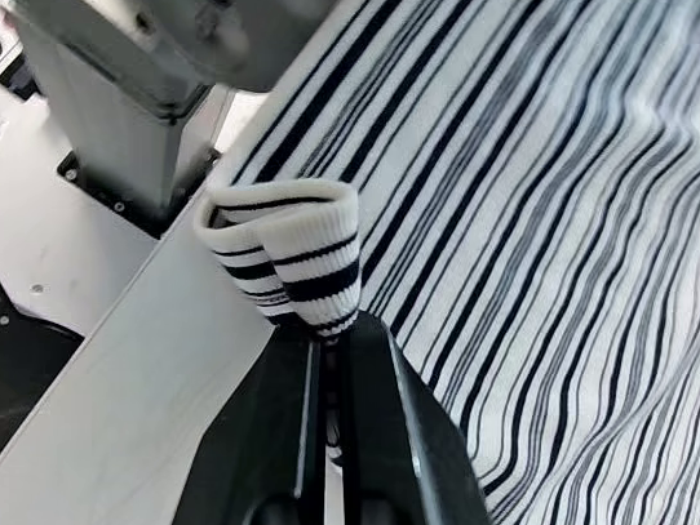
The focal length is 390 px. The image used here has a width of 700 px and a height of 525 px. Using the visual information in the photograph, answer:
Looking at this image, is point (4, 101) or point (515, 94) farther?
point (4, 101)

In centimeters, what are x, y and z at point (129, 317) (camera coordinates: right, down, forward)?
(-7.0, 1.8, 12.2)

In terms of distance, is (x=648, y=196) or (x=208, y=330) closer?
(x=208, y=330)

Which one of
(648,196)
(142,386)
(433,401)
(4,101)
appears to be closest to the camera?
(433,401)

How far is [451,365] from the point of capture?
0.145 m

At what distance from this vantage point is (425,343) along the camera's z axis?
0.140 metres

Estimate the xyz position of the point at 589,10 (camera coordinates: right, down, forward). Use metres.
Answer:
(0.087, -0.091, 0.153)

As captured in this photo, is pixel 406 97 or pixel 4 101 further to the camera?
pixel 4 101

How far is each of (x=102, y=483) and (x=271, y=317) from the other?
0.097 m

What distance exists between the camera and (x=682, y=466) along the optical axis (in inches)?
8.36

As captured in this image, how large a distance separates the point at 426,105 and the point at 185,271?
98 mm

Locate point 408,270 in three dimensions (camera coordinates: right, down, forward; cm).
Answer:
(2.0, 0.3, 13.7)

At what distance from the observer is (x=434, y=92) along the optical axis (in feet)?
0.460

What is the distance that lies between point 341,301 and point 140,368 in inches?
3.47

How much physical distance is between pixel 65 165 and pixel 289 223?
837 mm

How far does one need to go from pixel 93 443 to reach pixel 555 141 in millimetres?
199

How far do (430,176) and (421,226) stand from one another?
18 mm

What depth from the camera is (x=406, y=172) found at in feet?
0.444

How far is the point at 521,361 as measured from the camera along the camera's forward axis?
0.158 m

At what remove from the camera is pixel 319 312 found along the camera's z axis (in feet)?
0.239

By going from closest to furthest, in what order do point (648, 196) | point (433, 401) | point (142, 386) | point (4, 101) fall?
point (433, 401) → point (142, 386) → point (648, 196) → point (4, 101)

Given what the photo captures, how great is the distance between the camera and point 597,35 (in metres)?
0.155

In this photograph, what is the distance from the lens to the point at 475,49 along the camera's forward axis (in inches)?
5.83
